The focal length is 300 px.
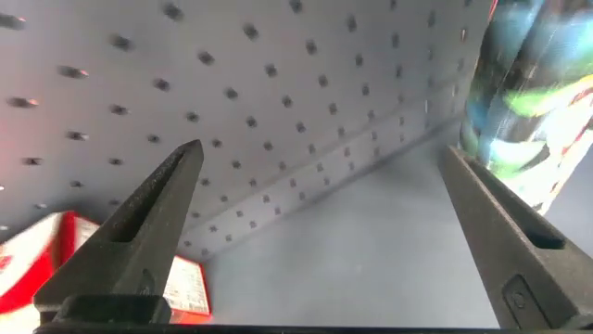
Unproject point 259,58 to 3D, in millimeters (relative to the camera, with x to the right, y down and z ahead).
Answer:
(-19, -58, 158)

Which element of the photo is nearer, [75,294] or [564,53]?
[75,294]

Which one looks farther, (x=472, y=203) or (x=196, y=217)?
(x=196, y=217)

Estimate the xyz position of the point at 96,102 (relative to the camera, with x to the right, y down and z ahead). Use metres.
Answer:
(-0.093, -0.031, 0.140)

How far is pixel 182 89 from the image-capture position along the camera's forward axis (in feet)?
0.50

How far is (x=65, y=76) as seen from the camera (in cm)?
12.6

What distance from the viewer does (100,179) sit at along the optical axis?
17.1 centimetres

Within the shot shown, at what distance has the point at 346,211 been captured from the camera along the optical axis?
0.27 meters

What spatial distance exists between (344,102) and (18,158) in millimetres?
180

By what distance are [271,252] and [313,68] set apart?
0.16 metres

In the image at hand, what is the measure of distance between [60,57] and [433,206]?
251 mm

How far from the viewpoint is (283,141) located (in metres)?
0.21

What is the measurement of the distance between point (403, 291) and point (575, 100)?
15.5 centimetres

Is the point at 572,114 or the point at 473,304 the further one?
the point at 473,304

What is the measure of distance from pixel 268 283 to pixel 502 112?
204 millimetres

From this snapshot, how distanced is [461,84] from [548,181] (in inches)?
3.96

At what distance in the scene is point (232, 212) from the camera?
0.24 metres

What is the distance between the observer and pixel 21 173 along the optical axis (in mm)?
149

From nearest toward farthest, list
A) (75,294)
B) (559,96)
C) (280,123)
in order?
1. (75,294)
2. (559,96)
3. (280,123)

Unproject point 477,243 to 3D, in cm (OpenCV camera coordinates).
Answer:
(6.1, 2.5, 10.1)

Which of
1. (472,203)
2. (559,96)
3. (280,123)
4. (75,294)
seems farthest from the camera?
(280,123)

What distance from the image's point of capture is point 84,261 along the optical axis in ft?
0.24

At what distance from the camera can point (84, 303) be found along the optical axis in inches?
2.48
